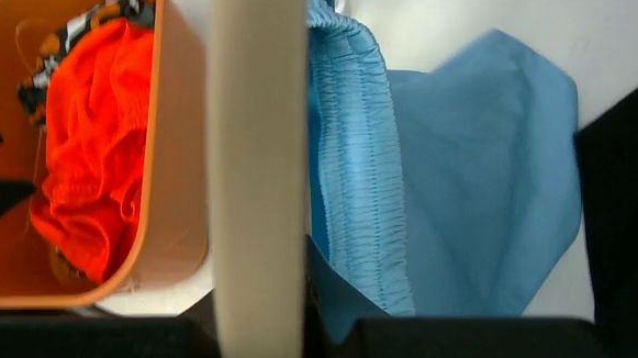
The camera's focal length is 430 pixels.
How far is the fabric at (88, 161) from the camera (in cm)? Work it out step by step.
True span ≈ 26.7 cm
Opposite edges: (79, 269), (101, 26)
Span in pixels = sqrt((101 - 79)^2 + (269 - 26)^2) = 244 px
Distance from the camera = focal length * true span / span in pixels = 430 * 26.7 / 244 = 47.1 cm
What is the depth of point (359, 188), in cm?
20.1
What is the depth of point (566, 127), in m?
0.44
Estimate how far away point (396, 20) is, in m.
0.53
